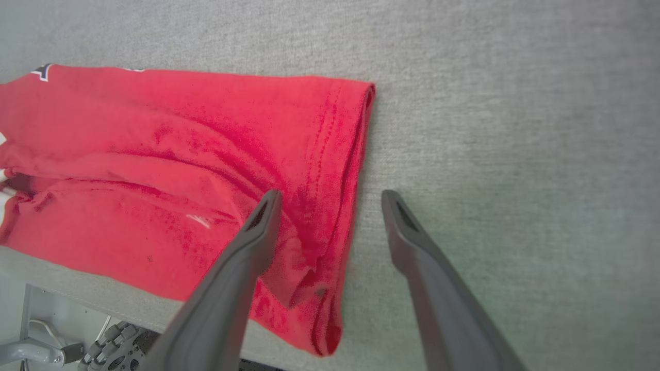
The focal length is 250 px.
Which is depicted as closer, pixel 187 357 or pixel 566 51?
pixel 187 357

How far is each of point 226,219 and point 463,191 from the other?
0.378 feet

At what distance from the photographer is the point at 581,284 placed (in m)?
0.09

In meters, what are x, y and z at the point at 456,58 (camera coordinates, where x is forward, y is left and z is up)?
(0.107, -0.055, 0.054)

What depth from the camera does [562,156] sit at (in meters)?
0.10

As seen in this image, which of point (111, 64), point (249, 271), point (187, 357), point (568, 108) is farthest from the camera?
point (111, 64)

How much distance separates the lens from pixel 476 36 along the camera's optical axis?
0.345 ft

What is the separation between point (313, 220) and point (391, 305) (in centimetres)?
5.2

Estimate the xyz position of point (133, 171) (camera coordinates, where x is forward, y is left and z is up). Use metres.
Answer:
(0.139, 0.110, 0.007)

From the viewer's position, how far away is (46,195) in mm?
176

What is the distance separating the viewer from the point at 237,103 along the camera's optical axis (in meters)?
0.13

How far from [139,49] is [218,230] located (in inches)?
5.55

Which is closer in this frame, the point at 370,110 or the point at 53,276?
the point at 370,110

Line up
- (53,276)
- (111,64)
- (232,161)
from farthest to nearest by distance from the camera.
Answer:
1. (53,276)
2. (111,64)
3. (232,161)

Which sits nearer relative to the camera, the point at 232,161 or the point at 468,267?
the point at 468,267

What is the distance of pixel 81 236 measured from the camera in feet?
0.55

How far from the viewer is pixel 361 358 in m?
0.12

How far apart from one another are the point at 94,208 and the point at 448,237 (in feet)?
0.70

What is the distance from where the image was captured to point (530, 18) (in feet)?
0.33

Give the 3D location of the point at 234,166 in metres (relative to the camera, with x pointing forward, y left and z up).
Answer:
(0.130, 0.049, 0.009)

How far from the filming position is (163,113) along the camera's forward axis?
14.2 centimetres

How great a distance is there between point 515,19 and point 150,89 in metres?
0.19

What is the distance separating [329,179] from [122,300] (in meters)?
0.19
